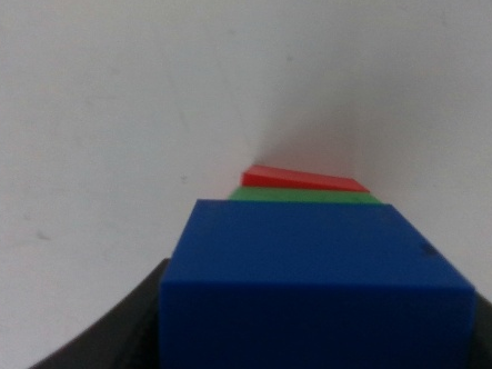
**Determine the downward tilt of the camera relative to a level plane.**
87 deg

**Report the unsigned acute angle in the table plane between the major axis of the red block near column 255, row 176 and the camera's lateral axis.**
4 deg

